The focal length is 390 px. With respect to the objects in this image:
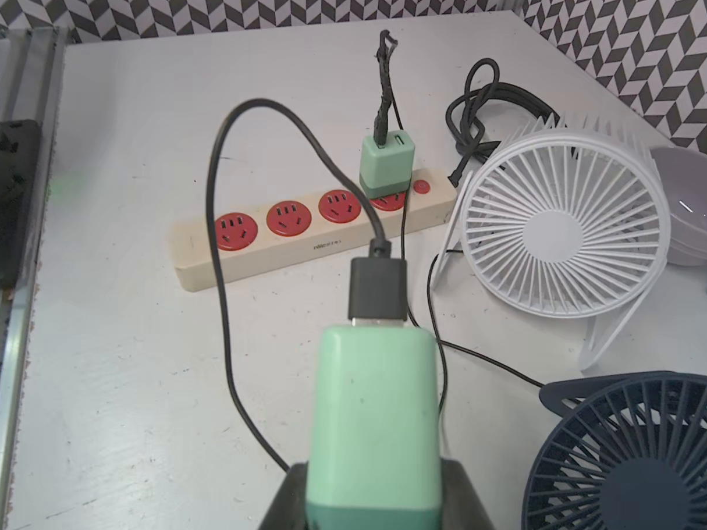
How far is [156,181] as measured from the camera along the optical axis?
0.375 m

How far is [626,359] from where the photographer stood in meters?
0.309

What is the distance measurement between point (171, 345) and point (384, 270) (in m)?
0.233

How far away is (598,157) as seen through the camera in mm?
225

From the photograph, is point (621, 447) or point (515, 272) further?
point (515, 272)

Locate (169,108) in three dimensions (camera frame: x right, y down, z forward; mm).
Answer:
(-212, -169, 440)

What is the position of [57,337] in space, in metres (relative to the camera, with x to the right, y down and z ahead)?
(-0.208, 0.048, 0.273)

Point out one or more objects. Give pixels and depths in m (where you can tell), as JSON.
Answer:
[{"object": "black cable", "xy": [217, 269]}, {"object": "mint-green boxy plug adapter", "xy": [372, 419], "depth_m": 0.082}]

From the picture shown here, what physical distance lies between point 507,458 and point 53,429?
0.943 ft

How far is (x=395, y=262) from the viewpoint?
9.8cm

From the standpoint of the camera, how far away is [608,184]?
22.7 cm

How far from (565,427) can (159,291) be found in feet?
0.944

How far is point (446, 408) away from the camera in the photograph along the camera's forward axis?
0.903ft

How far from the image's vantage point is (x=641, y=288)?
247mm

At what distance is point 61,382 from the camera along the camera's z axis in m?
0.257

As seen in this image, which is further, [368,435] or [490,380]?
[490,380]

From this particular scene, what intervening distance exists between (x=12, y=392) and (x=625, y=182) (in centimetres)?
39.6

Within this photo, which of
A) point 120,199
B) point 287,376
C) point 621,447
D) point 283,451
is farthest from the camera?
point 120,199
